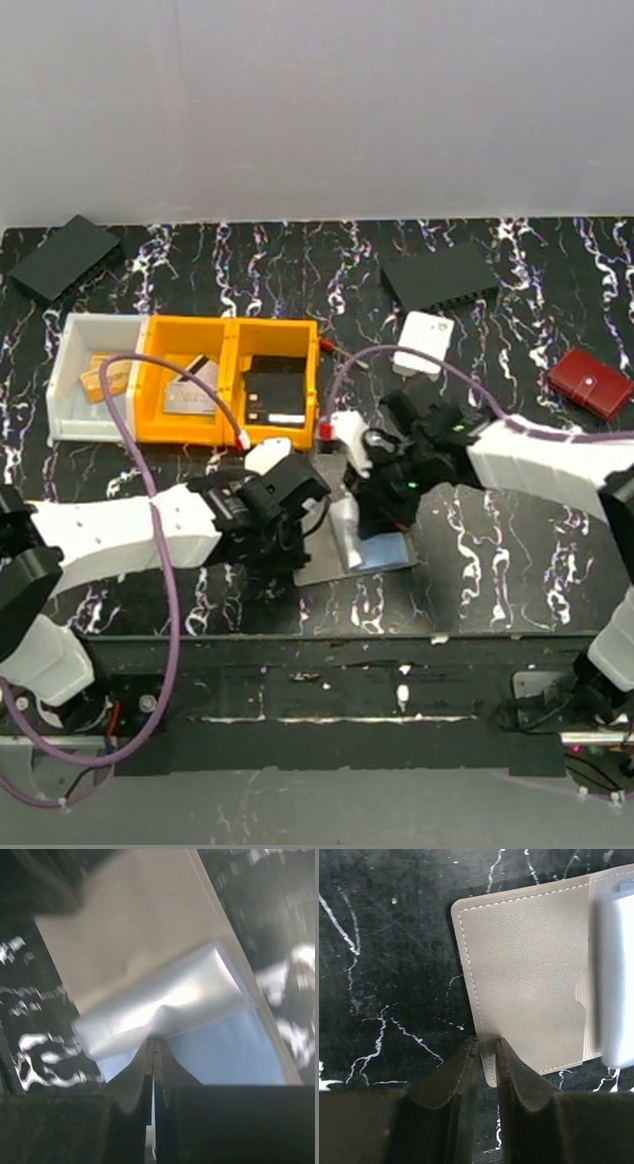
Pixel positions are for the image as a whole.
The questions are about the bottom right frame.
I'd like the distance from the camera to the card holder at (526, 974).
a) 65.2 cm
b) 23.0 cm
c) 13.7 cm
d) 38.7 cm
c) 13.7 cm
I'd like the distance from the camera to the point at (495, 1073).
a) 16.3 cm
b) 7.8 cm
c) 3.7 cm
a) 16.3 cm
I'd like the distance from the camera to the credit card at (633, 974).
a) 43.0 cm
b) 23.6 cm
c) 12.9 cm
c) 12.9 cm
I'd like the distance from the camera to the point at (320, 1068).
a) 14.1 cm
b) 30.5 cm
a) 14.1 cm
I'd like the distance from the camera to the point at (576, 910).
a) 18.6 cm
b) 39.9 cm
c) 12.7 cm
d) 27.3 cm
c) 12.7 cm
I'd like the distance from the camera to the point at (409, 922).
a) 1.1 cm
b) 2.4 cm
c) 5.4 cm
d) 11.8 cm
d) 11.8 cm
